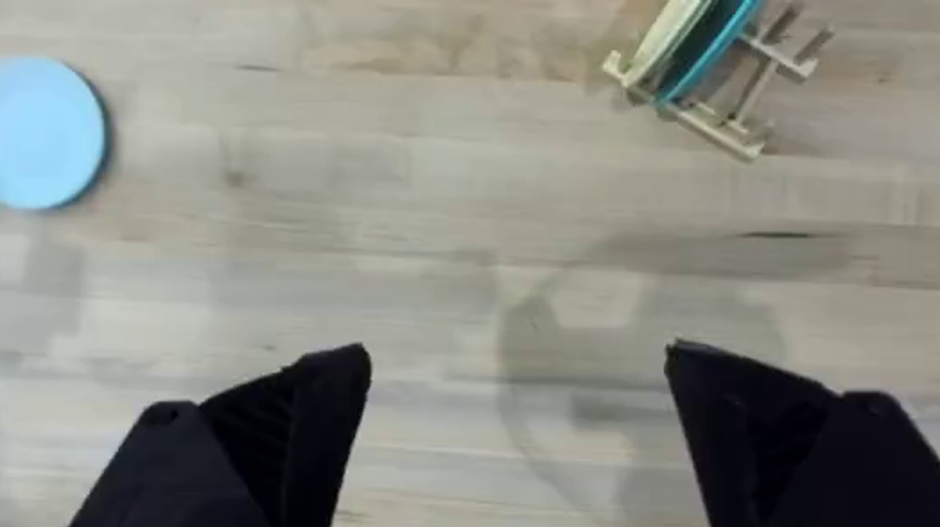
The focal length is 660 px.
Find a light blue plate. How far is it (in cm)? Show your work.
Pixel: (29, 119)
Edges: (30, 58), (30, 208)
Span in pixels = 208 - 58 = 150 px
True span: about 11.4 cm
Depth = focal length * true span / span in pixels = 660 * 11.4 / 150 = 50.2 cm
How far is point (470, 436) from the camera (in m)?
0.496
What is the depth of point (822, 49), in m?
0.471
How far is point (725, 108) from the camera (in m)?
0.474
